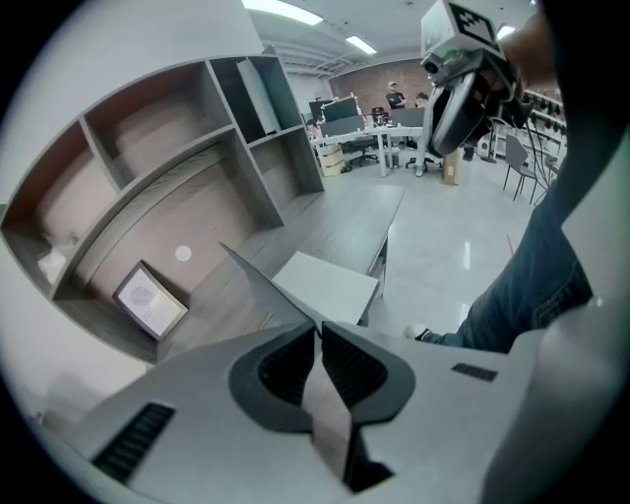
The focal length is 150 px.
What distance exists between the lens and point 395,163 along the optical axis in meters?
2.36

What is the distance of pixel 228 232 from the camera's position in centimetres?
48.1

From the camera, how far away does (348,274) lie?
286mm

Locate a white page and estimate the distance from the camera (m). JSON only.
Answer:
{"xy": [330, 286], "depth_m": 0.278}

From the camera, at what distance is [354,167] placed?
2892 mm

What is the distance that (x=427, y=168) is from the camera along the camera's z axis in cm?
205.2

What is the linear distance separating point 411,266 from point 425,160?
7.560 feet

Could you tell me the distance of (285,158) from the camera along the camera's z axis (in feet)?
1.88

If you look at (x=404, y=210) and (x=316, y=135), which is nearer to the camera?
(x=404, y=210)

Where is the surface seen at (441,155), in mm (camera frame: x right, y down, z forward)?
(142, -109, 121)

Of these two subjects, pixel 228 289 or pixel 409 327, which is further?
pixel 409 327

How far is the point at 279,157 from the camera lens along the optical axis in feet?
1.79

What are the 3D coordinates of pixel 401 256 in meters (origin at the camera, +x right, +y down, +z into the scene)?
(0.686, 0.048, 1.106)

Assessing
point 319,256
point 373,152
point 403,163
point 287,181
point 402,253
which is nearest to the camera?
point 319,256

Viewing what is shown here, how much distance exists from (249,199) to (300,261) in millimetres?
342

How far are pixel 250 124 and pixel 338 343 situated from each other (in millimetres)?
662

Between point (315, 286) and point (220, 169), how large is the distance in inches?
18.48

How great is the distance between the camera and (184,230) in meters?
0.36
